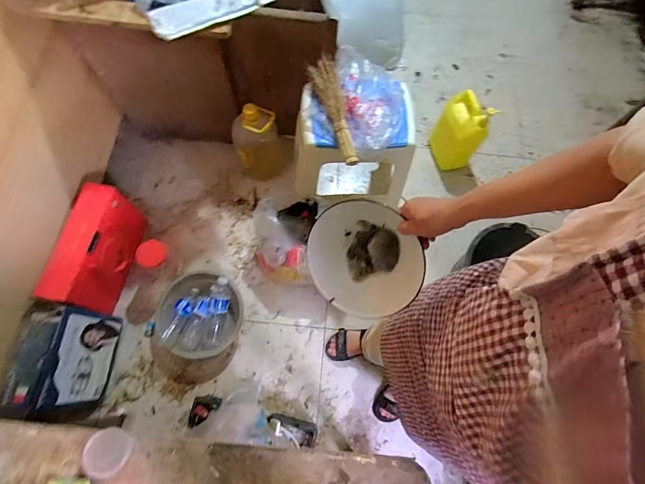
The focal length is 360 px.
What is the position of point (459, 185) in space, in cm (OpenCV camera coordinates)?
(58.9, -24.4, 153.4)

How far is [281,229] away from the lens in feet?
3.977

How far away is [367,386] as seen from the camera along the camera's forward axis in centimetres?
123.9

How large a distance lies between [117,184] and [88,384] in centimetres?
72.0

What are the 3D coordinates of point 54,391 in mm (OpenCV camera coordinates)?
(-766, 427, 1021)

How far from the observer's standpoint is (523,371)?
26.0 cm

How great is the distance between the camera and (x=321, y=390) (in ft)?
4.080

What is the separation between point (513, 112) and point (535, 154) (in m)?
0.238

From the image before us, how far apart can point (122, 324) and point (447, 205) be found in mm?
1261

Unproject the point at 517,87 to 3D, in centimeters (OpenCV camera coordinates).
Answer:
(98.2, -77.8, 180.2)

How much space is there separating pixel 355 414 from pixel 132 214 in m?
1.025

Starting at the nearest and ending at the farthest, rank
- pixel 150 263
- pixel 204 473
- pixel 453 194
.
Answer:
1. pixel 204 473
2. pixel 150 263
3. pixel 453 194

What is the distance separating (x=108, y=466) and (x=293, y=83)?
1.195 metres

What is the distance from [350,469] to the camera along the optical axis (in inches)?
20.50

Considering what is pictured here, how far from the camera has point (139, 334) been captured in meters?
1.267

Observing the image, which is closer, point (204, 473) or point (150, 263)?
point (204, 473)

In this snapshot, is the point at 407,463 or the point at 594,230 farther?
the point at 407,463

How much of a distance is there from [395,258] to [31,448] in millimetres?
613

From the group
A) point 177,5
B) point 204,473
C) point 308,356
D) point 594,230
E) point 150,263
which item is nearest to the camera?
point 594,230

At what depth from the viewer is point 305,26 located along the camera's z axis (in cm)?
100.5

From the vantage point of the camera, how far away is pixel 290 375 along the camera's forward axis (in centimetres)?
125.3

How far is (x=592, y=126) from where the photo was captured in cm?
172.7
